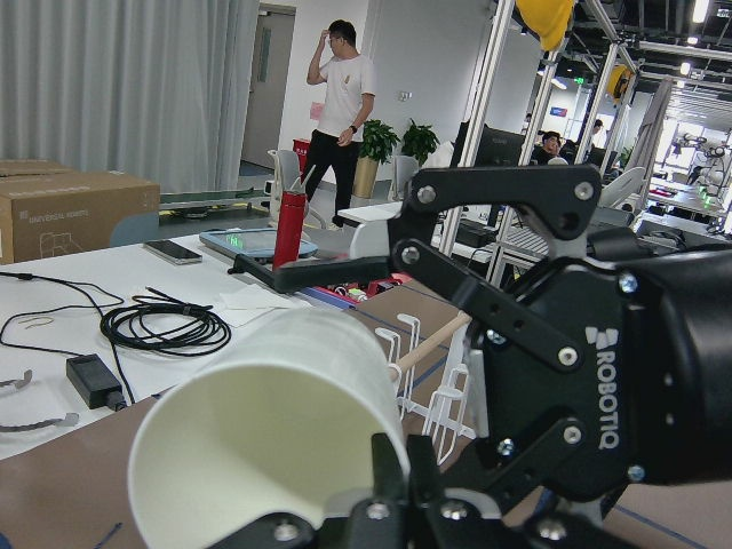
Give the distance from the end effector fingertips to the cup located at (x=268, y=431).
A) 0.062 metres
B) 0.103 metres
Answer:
A)
